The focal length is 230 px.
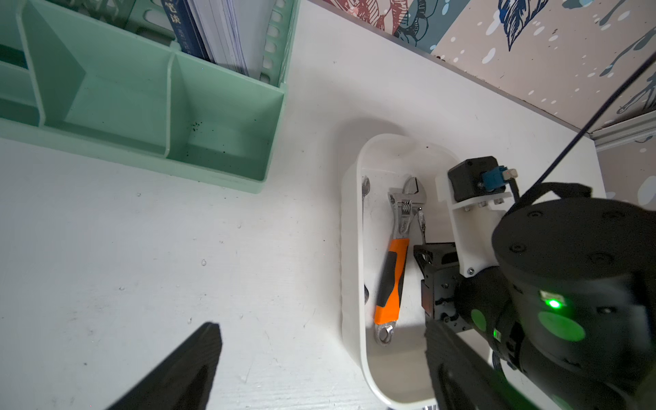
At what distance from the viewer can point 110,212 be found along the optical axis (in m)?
0.208

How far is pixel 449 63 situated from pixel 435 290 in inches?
18.20

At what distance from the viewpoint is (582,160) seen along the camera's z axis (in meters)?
0.557

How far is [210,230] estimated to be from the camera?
0.768 ft

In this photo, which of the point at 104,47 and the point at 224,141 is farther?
the point at 224,141

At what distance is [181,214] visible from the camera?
0.748ft

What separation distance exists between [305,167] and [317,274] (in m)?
0.121

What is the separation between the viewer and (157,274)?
0.692 ft

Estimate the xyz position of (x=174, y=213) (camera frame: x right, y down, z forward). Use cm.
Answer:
(-14.7, 1.2, 22.6)

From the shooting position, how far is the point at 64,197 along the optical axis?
0.199 metres

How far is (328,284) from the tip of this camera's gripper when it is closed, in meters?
0.176

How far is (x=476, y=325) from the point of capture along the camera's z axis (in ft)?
0.643

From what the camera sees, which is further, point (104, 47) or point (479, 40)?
point (479, 40)

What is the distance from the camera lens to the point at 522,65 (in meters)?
0.482

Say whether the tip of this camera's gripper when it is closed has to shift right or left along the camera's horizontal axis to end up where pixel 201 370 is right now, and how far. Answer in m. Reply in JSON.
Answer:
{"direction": "left", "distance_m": 0.044}

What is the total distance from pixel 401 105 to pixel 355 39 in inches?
4.83

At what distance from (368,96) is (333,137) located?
9.6cm

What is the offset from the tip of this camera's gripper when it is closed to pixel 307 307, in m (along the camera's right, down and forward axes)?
(-0.019, 0.060, 0.157)

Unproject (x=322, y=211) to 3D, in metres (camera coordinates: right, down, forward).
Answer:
(-0.002, 0.013, 0.283)

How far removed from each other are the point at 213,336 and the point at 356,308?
0.148 meters

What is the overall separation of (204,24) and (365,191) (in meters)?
0.227

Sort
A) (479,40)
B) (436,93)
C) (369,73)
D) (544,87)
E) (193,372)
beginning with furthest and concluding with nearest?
1. (544,87)
2. (479,40)
3. (436,93)
4. (369,73)
5. (193,372)

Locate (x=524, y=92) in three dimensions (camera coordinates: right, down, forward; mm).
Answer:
(468, -235, 536)

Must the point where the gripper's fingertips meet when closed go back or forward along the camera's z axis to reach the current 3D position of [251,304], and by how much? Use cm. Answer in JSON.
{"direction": "forward", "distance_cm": 13.8}

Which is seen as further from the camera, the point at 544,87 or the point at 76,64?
the point at 544,87

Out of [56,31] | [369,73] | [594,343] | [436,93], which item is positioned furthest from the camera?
[436,93]

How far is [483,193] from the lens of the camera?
19.2 cm
